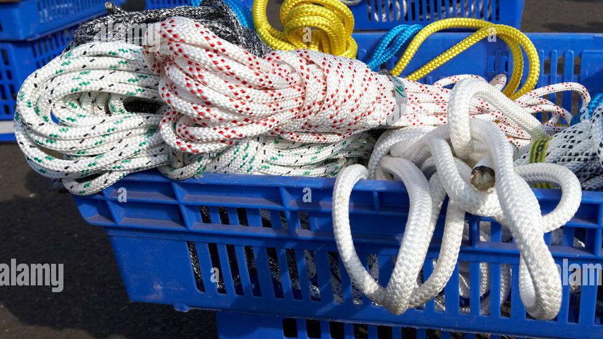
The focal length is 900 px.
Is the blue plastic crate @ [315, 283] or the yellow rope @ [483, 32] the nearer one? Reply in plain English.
Looking at the blue plastic crate @ [315, 283] and the yellow rope @ [483, 32], the camera sits closer to the blue plastic crate.

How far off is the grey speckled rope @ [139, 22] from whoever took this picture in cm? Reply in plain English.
In camera coordinates, the grey speckled rope @ [139, 22] has a depth of 108.3cm.

